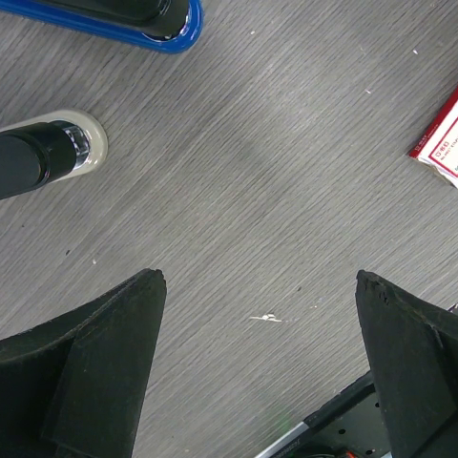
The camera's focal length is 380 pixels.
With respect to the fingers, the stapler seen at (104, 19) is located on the left.
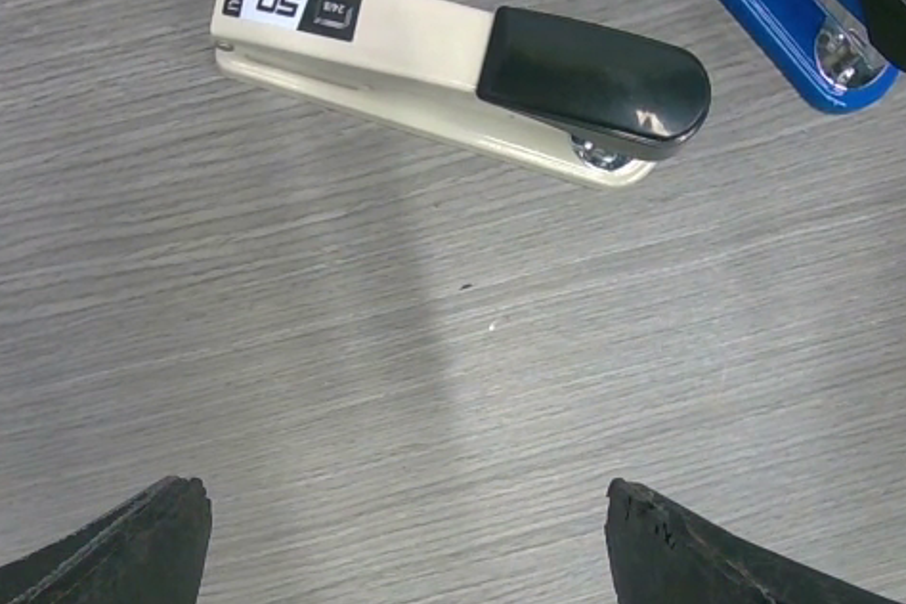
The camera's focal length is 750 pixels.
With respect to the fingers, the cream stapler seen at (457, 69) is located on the right.
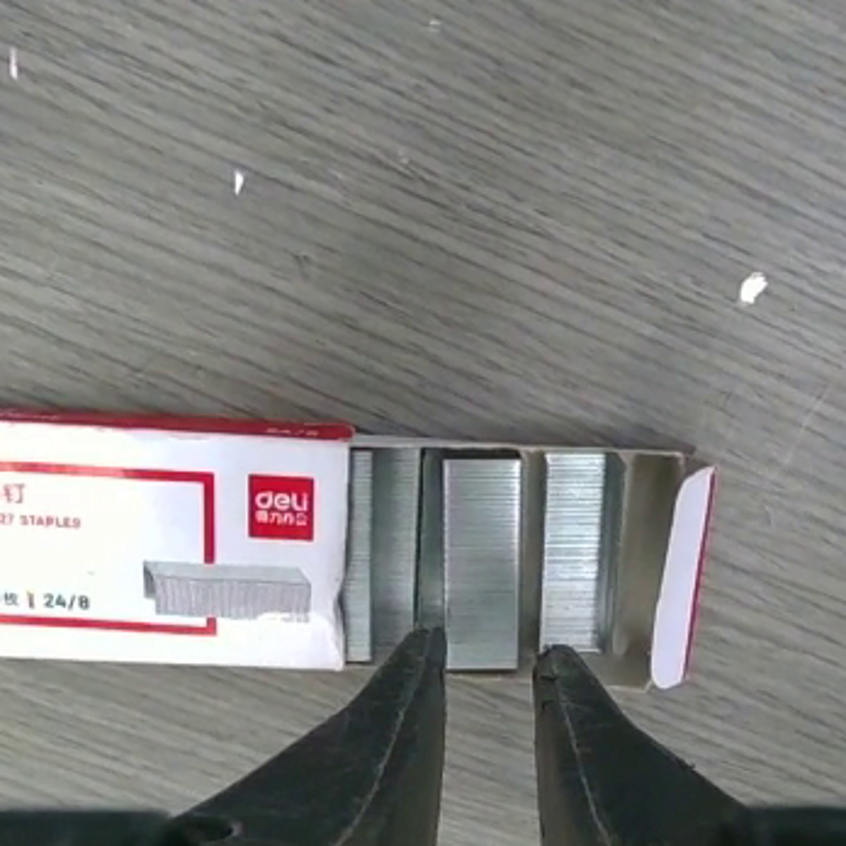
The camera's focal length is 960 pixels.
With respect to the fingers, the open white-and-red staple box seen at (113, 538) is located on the left.
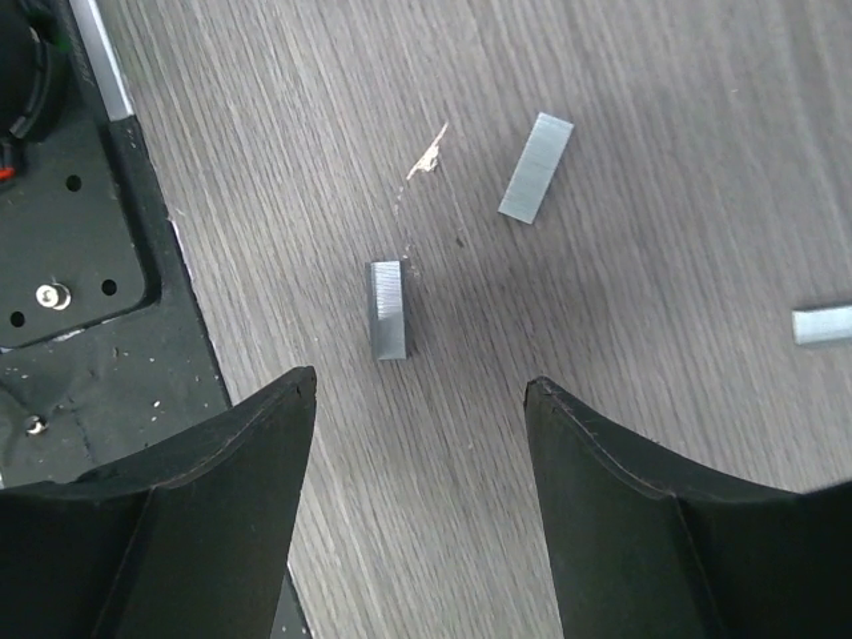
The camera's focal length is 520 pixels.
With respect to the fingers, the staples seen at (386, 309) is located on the left.
